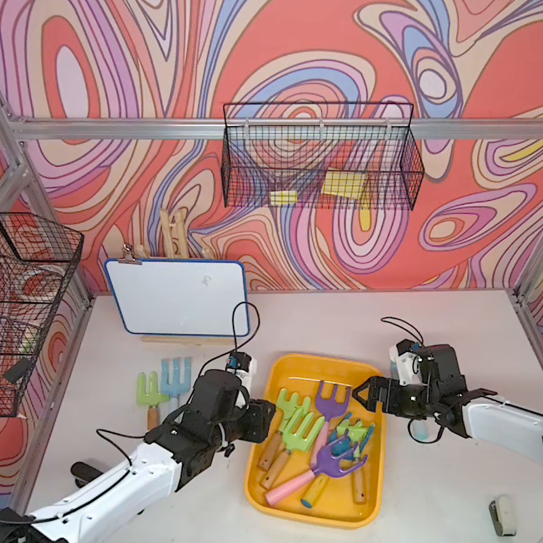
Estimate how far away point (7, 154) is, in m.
0.92
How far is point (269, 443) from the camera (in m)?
0.93
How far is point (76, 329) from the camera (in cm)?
121.3
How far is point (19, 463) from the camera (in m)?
0.97
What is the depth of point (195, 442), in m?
0.62
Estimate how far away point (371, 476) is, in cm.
89.4
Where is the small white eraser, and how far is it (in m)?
(503, 512), 0.827 m
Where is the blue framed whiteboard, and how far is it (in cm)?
(210, 290), 98.8 cm
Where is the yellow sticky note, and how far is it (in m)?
(344, 183), 0.912 m
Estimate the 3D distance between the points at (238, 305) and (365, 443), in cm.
44.8
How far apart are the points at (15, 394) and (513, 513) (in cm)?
85.2
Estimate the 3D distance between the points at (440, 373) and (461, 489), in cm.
28.8
